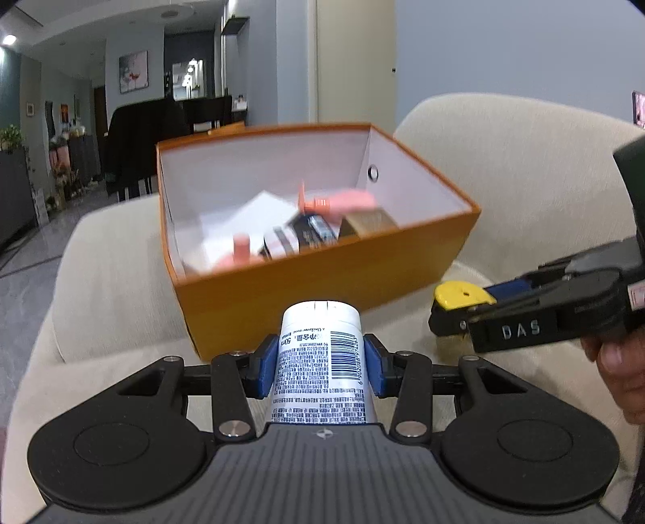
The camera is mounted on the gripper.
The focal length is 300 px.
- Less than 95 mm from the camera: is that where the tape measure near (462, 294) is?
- no
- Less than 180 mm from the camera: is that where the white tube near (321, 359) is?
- yes
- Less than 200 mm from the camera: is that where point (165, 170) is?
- no
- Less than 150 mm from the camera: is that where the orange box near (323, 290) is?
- no
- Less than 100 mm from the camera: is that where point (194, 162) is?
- no
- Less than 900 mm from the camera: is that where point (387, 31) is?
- no
